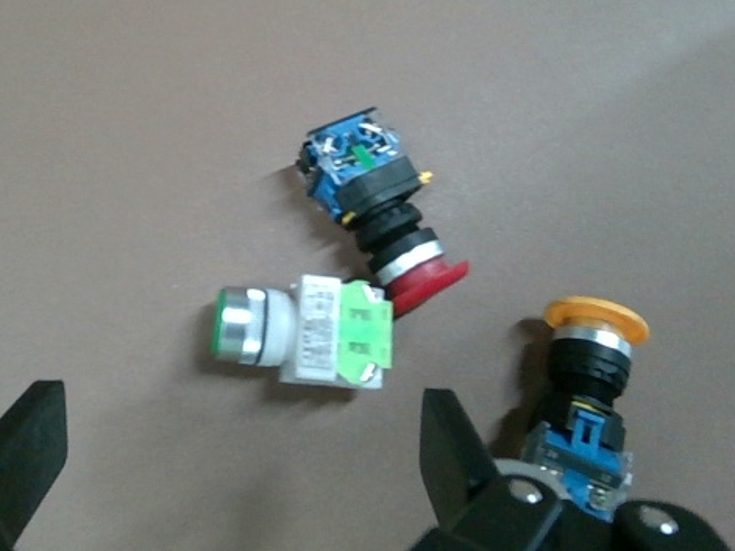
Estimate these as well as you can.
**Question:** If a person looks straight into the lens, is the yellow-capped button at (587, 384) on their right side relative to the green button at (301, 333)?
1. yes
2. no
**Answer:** 2

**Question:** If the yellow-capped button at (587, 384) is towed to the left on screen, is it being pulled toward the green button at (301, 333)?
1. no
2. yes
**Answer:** 2

